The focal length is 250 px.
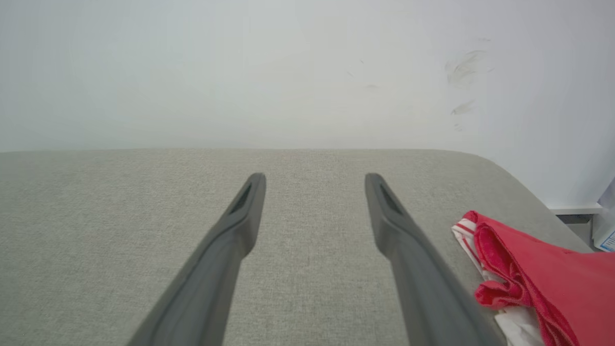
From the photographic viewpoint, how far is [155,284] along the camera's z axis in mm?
224

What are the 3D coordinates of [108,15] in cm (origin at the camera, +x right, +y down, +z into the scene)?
(-40.2, -31.8, 48.7)

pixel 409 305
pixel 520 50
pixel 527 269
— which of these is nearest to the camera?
pixel 409 305

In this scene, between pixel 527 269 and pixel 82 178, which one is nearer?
pixel 527 269

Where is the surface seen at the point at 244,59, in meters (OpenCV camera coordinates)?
(-0.132, -0.239, 0.524)

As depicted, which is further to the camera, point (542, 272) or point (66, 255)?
point (66, 255)

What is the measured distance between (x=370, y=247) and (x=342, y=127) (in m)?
0.38

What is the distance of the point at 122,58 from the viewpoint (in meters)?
0.53

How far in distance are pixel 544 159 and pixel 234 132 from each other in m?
0.79

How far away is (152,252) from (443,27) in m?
0.60

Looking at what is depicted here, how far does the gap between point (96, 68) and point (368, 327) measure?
715 millimetres

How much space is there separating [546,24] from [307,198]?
1.952ft

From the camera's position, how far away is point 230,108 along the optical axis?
1.903 feet

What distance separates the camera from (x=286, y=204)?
30.9 cm

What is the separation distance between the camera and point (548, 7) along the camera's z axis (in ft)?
1.46

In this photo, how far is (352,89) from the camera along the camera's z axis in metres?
0.55

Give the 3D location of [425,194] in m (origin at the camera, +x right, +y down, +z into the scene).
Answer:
(0.155, 0.029, 0.326)

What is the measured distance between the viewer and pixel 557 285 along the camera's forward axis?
0.18m

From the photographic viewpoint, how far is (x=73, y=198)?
32.6 cm

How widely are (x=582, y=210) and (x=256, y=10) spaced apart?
3.440 feet

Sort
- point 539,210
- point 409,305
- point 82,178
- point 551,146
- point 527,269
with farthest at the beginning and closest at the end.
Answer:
point 551,146 > point 82,178 > point 539,210 > point 527,269 > point 409,305

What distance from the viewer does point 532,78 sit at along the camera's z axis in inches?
20.21

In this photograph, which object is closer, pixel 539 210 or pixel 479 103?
pixel 539 210
